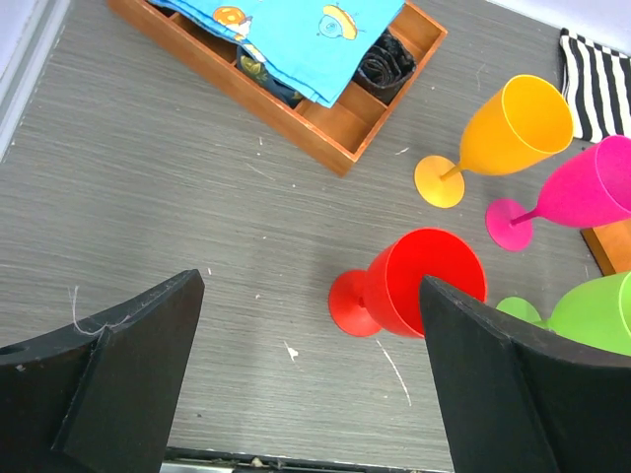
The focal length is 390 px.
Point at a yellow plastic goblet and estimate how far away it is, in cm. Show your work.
Location: (516, 108)
Edge pixels: (414, 176), (564, 100)
Apparent span = sqrt((564 - 414)**2 + (176 - 100)**2) = 168 px
True span ~ 18.1 cm
Distance from the camera = focal length * true span / apparent span = 390 * 18.1 / 168 = 42.0 cm
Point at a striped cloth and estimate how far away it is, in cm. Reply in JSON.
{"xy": [596, 71], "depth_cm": 64.8}
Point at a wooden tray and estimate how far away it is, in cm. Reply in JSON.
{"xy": [312, 128], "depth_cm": 42.7}
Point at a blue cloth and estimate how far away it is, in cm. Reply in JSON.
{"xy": [312, 43], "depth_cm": 43.2}
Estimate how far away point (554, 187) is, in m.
0.409
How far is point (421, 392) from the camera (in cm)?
42.7
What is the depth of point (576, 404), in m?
0.061
